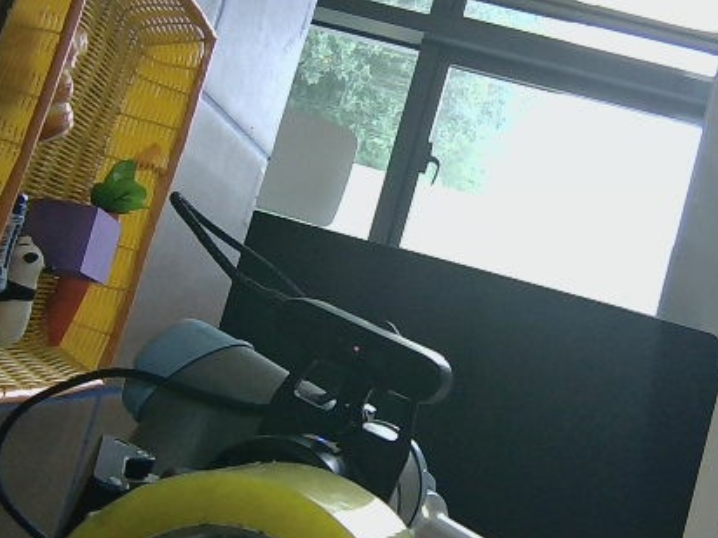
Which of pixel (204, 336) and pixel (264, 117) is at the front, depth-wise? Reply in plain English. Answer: The nearer to the camera, of pixel (204, 336) and pixel (264, 117), is pixel (204, 336).
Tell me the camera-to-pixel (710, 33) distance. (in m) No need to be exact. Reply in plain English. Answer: The distance from the camera to pixel (710, 33) is 1.34 m.
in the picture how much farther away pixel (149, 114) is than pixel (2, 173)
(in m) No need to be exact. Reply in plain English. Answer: The extra depth of pixel (149, 114) over pixel (2, 173) is 0.26 m.
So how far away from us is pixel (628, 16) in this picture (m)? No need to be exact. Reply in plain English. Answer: Pixel (628, 16) sits 1.35 m from the camera.
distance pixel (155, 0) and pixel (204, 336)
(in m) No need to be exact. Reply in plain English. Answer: Going straight from pixel (155, 0) to pixel (204, 336) covers 0.40 m.
